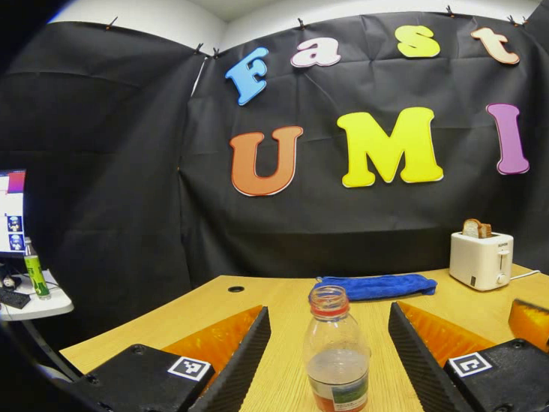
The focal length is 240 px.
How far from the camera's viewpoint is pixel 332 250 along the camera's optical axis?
0.733 metres

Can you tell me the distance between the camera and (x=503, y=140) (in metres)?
0.496

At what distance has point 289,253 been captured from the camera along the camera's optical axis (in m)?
0.790

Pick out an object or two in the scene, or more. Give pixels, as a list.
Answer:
- water bottle (337, 356)

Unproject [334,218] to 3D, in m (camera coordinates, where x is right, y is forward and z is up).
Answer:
(0.186, 0.734, -0.046)

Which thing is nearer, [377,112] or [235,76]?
[377,112]

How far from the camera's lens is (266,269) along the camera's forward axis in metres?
0.824

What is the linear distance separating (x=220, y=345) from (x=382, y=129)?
78.3 centimetres

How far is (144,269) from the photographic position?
2.538 ft

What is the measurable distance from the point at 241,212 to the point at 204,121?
492 millimetres

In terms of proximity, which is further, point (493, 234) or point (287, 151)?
point (287, 151)

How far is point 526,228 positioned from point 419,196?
1.420ft

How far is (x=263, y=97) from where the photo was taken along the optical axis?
2.922 feet

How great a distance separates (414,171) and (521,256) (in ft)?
1.731

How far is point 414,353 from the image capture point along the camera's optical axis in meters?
0.082

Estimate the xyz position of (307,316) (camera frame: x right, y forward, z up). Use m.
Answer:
(0.060, 0.476, -0.276)

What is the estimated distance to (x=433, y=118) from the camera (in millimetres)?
618
